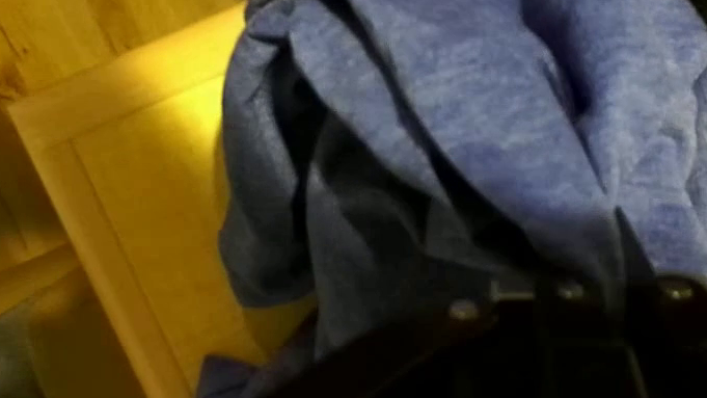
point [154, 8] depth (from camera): 110.4 centimeters
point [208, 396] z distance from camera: 31.9 centimeters
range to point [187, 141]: 31.5 centimeters
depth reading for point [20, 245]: 117.0 centimeters
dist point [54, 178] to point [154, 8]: 83.7 centimeters
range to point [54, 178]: 32.4 centimeters
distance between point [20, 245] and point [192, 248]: 94.4 centimeters
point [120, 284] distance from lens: 32.8 centimeters
